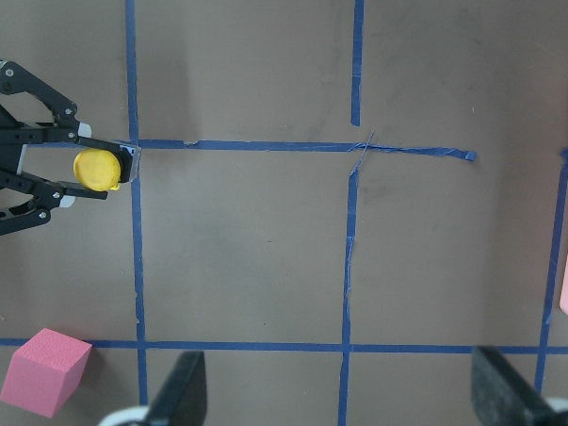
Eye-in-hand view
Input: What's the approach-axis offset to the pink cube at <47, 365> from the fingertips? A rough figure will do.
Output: 283 millimeters.
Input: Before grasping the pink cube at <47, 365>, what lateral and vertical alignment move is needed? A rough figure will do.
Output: Left 285 millimeters / down 146 millimeters.
